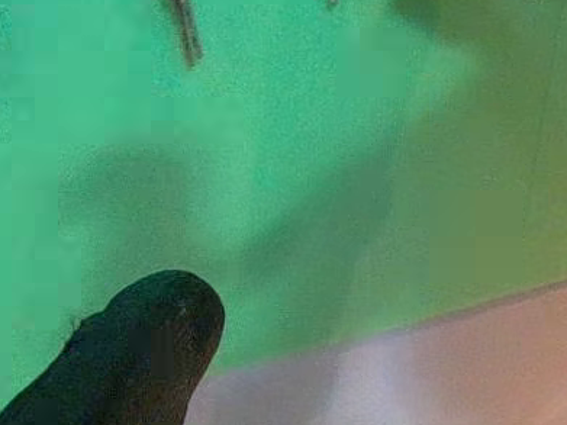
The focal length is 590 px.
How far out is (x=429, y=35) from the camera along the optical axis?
1.058 feet

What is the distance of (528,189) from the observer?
40.0cm

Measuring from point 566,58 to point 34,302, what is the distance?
13.56 inches

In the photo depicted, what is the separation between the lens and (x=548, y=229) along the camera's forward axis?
1.401ft

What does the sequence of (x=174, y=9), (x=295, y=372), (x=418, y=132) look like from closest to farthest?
1. (x=174, y=9)
2. (x=418, y=132)
3. (x=295, y=372)

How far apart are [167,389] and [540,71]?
34.0cm

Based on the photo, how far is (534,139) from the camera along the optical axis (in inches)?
14.94

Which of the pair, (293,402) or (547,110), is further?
(293,402)

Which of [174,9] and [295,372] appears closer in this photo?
[174,9]

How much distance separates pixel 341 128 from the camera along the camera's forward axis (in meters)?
0.34

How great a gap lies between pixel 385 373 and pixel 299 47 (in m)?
0.28

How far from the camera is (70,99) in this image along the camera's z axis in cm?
29.5

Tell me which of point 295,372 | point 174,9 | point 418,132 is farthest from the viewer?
point 295,372

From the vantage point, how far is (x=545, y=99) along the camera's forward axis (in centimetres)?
36.5

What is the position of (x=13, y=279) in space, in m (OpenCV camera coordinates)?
(-0.145, 0.037, 0.332)

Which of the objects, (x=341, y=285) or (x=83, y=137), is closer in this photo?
(x=83, y=137)

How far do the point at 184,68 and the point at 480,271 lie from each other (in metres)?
0.26

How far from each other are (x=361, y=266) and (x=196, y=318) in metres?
0.31

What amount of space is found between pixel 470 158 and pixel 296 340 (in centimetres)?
17.2

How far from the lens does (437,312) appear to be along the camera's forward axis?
44.2cm

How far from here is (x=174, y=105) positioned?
309 mm

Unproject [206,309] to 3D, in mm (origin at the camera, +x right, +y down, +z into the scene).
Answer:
(-13, 16, 98)

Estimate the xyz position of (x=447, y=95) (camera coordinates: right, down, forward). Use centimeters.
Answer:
(9.6, -6.8, 34.4)
